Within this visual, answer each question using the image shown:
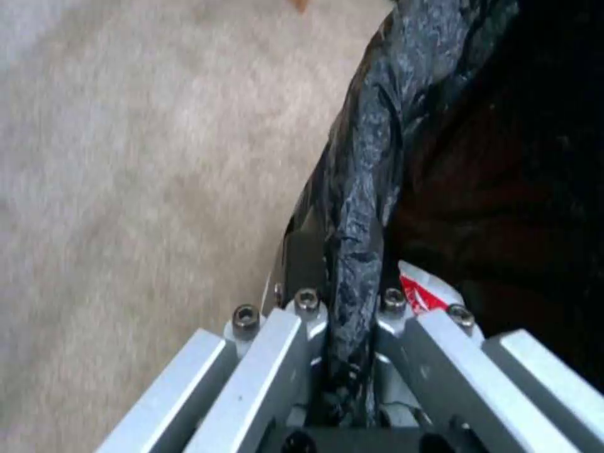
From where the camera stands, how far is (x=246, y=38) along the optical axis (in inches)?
23.40

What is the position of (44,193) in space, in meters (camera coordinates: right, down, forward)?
(-0.292, -0.028, 0.347)

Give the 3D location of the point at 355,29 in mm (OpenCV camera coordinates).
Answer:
(140, -378, 783)

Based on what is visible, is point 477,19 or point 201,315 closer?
point 477,19

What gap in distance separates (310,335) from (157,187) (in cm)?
37.1

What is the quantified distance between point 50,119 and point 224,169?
21.8cm

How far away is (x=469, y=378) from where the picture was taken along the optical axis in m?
0.068

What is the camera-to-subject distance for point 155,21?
51.7 cm

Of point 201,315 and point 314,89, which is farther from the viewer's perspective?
point 314,89

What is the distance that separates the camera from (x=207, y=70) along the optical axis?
521 mm

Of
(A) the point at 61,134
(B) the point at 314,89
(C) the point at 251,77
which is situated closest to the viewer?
(A) the point at 61,134

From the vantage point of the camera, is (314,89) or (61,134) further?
(314,89)

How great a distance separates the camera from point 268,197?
1.545 ft

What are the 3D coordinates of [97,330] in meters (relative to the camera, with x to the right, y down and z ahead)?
(-0.212, 0.081, 0.317)

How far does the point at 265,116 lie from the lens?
534mm

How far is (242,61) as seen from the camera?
564 millimetres

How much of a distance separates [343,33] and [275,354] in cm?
78.1

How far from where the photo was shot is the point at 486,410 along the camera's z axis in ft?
0.206

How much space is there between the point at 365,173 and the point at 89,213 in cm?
36.9

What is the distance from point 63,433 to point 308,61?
0.593 metres

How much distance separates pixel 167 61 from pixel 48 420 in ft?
1.298

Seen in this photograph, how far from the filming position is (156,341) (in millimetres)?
335

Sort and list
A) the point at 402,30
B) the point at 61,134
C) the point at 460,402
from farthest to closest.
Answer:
1. the point at 61,134
2. the point at 402,30
3. the point at 460,402
